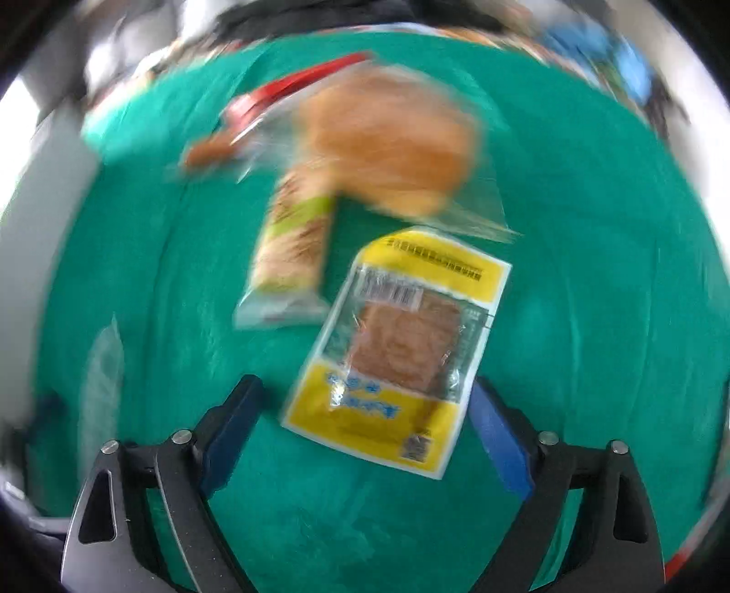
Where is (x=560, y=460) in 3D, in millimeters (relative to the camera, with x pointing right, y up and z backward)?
(56, -44, -54)

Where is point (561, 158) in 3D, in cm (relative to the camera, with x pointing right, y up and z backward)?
(13.7, 9.8, -13.6)

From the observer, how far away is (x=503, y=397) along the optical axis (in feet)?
0.303

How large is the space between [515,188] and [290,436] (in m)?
0.158

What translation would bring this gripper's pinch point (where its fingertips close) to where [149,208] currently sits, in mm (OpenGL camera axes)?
(-136, 96, -5)

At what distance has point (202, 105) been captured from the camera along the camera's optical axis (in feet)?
0.575

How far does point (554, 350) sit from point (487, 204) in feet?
0.249

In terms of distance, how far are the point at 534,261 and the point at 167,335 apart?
0.173 metres

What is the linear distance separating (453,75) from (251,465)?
296 millimetres

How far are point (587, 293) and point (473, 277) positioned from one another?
0.230ft

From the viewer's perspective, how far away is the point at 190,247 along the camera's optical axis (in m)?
0.121

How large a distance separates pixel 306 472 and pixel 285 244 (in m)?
0.083

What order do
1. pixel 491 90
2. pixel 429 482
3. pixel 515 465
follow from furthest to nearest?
pixel 491 90
pixel 429 482
pixel 515 465

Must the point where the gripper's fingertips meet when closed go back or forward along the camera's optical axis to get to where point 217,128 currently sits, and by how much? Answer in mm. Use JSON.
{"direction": "forward", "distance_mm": 26}

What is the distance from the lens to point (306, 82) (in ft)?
0.472

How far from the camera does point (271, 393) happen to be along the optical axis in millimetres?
97

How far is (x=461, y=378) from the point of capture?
0.090 metres

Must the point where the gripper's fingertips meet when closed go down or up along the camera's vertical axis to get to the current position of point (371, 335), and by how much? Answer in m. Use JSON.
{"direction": "up", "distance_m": 0.025}

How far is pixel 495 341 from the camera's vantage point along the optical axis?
100 mm

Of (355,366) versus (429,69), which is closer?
(355,366)

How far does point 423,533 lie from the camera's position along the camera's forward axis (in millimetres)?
76

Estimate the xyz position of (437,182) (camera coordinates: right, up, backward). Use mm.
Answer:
(29, 46, -99)

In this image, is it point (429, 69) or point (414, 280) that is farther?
point (429, 69)

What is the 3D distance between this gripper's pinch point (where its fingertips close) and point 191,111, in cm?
26.3

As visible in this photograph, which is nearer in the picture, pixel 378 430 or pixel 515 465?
pixel 515 465

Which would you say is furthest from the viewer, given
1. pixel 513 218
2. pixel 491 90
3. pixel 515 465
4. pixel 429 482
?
pixel 491 90

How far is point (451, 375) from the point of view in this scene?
9.0 centimetres
